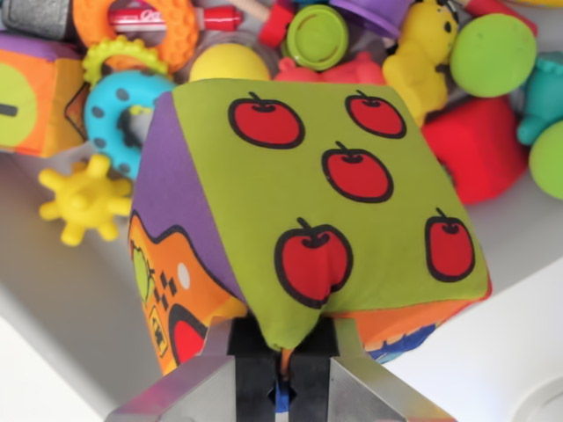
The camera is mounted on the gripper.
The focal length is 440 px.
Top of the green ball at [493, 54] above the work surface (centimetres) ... 4
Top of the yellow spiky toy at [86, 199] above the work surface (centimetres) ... 5
